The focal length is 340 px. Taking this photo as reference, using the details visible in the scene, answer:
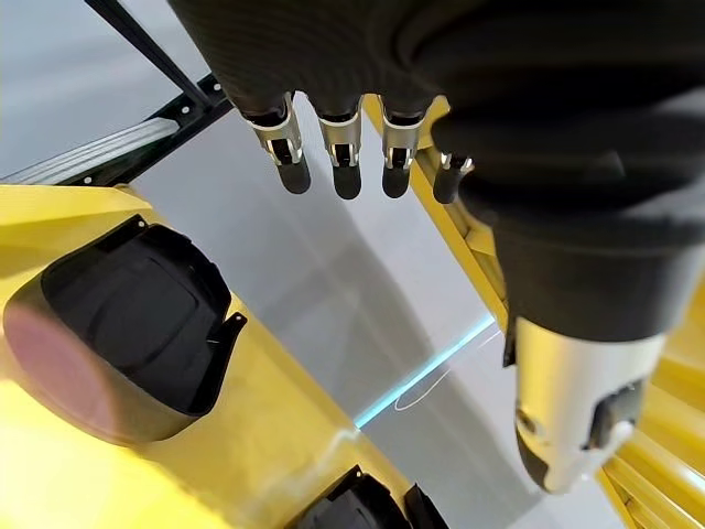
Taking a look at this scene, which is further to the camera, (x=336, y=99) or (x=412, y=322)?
(x=412, y=322)

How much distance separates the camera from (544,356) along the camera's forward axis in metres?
0.063

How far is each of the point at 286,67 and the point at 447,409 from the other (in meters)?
1.136

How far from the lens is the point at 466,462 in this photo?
113.4 cm

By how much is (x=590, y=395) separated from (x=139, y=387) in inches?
10.20

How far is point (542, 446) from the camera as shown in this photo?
73 millimetres

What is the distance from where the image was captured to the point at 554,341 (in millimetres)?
61

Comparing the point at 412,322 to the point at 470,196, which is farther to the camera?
the point at 412,322

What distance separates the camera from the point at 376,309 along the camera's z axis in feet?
3.224

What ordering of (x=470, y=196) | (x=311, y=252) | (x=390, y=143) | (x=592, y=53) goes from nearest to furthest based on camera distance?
(x=592, y=53), (x=470, y=196), (x=390, y=143), (x=311, y=252)

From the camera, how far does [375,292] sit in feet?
3.196

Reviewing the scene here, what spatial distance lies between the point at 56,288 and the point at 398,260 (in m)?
0.806

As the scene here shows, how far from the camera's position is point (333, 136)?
0.156 m

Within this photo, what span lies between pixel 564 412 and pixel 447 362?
1038 millimetres

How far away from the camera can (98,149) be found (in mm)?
468

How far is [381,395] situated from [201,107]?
33.22 inches

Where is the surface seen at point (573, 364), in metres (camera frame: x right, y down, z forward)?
(0.037, 0.014, 0.060)

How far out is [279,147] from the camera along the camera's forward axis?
145mm

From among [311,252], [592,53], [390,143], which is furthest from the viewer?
[311,252]

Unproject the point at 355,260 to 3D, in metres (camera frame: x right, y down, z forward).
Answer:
(-0.012, -0.065, 0.946)

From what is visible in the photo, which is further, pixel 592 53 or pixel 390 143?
pixel 390 143

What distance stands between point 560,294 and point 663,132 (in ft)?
0.082

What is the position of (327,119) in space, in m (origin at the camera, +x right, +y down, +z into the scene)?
(-0.013, -0.069, 0.145)
